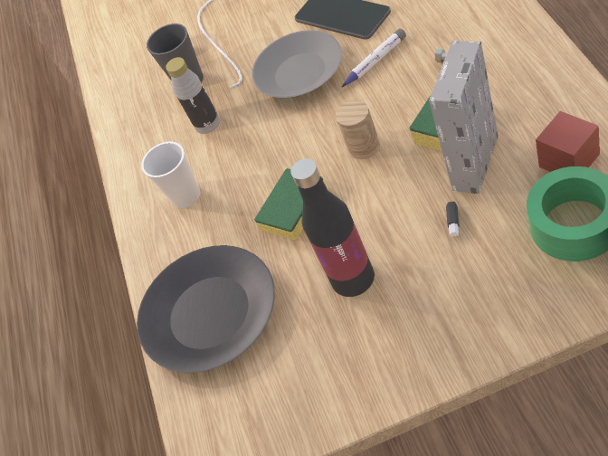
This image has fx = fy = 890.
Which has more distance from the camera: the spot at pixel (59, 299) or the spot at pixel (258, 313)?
The spot at pixel (59, 299)
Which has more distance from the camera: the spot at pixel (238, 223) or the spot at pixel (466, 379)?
The spot at pixel (238, 223)
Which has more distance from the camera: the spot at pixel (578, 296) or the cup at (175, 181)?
The cup at (175, 181)
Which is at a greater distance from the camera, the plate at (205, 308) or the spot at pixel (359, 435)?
The plate at (205, 308)
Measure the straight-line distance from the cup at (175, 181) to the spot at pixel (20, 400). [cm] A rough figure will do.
37 cm
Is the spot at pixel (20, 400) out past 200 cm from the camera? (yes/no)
No
